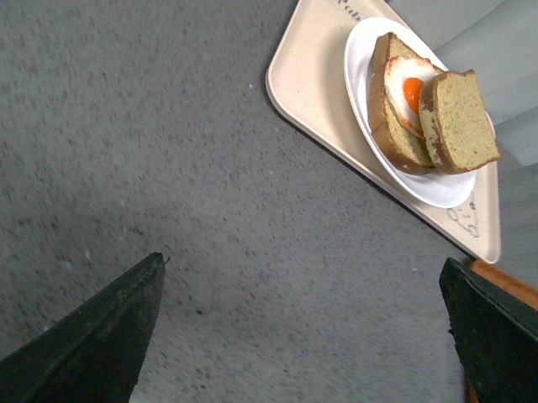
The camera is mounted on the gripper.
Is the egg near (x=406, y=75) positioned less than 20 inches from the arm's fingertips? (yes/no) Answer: yes
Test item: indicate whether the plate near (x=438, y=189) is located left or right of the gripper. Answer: Right, as far as I can tell.
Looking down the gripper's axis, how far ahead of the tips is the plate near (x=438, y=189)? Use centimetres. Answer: 24.0 centimetres or so.
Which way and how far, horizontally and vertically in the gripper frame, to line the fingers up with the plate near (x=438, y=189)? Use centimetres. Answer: Move 17.2 centimetres right and 9.6 centimetres down.
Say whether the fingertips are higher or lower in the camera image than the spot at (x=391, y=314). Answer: In the camera image, the fingertips appear higher than the spot at (x=391, y=314).
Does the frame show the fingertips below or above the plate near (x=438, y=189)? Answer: In the frame, the fingertips are below the plate near (x=438, y=189).
